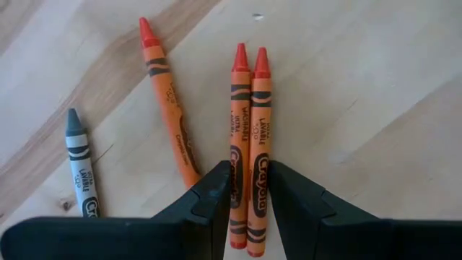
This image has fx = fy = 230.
[request] Which direction, left or right, do you sweep the grey crayon at (77, 146) to get it closer to the gripper, as the camera sees it?
[A] right
[B] left
[reply] A
[request] What sign is the grey crayon at (77, 146)'s horizontal offset from centre if leftward counts as positive, negative or positive?
[A] negative
[B] positive
[reply] B
[request] When the orange-red crayon at (153, 51) and the orange crayon at (241, 71) are slid together sideways, which edge of the orange-red crayon at (153, 51) makes contact, left or right?
[A] left
[B] right
[reply] B
[request] Panning a tight window horizontally from the orange-red crayon at (153, 51) toward the orange crayon at (241, 71): is that a pan to the right or left?
[A] right
[B] left
[reply] A
